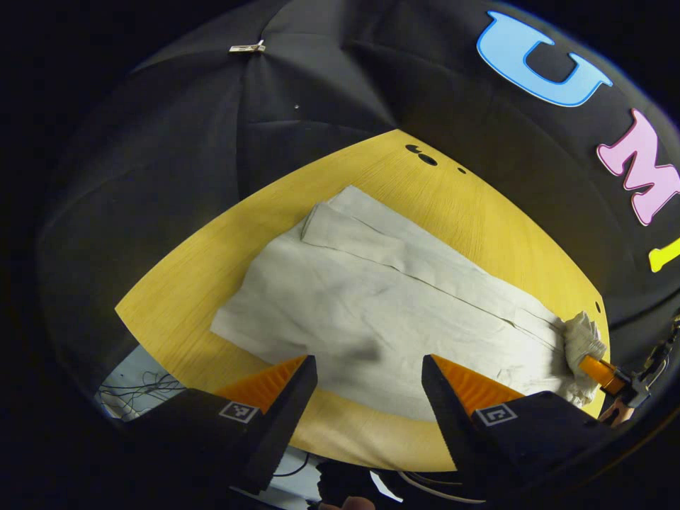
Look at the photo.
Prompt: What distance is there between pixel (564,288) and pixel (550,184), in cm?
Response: My estimate is 31.7 cm.

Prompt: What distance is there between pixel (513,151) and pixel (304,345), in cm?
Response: My estimate is 63.4 cm.

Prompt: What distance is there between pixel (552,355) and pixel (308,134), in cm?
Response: My estimate is 78.4 cm.

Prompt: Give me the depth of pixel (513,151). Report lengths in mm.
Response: That's 389 mm.

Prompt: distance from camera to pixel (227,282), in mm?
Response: Around 186 mm.

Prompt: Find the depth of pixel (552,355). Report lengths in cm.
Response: I'd say 19.5 cm.

